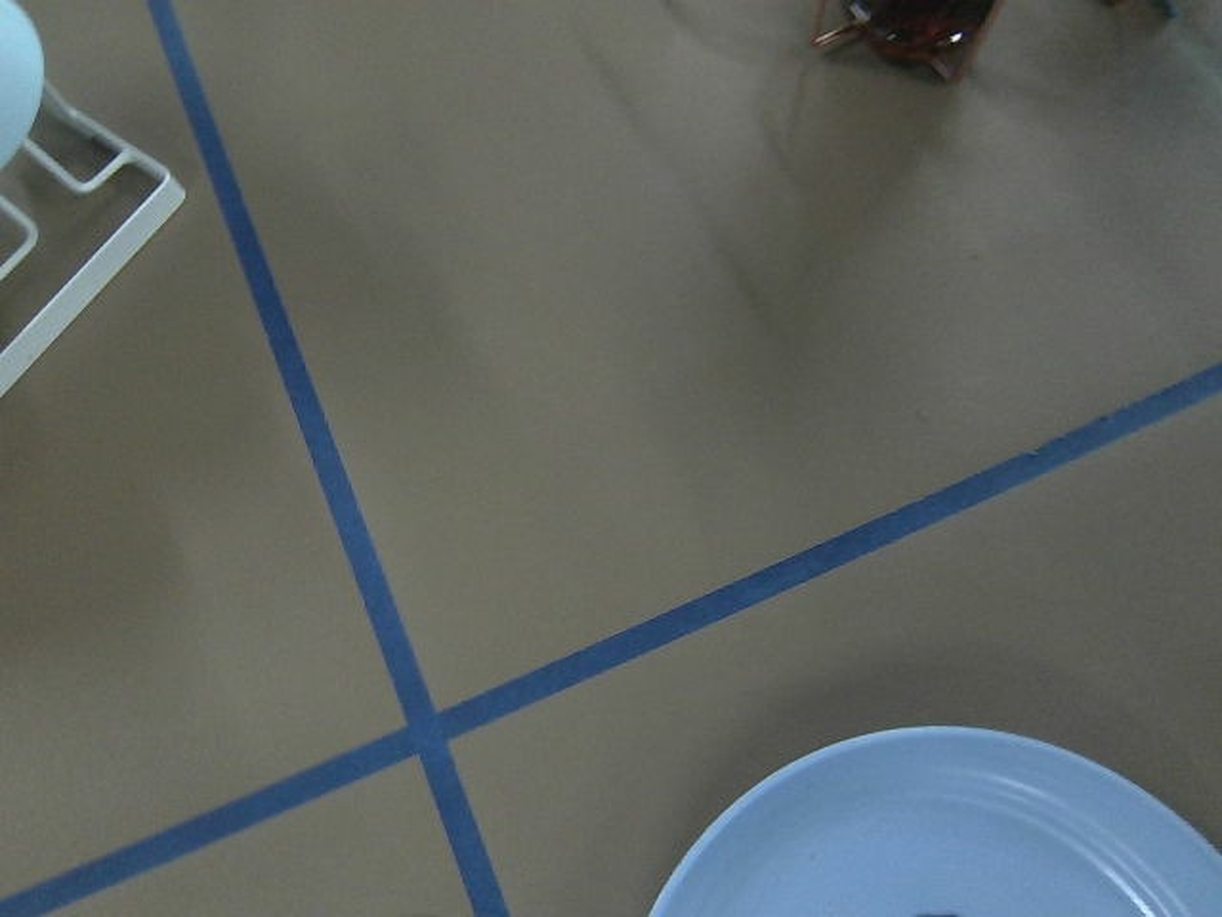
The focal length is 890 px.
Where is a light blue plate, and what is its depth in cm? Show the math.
Pixel: (905, 822)
Opposite edges: (716, 822), (1184, 822)
Apparent size = 1184 - 716 = 468 px
Physical size ≈ 14.0 cm
Depth = focal length × physical size / apparent size = 890 × 14.0 / 468 = 26.6 cm
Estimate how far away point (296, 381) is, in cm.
33.2
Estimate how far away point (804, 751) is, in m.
0.29
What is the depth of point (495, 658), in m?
0.30
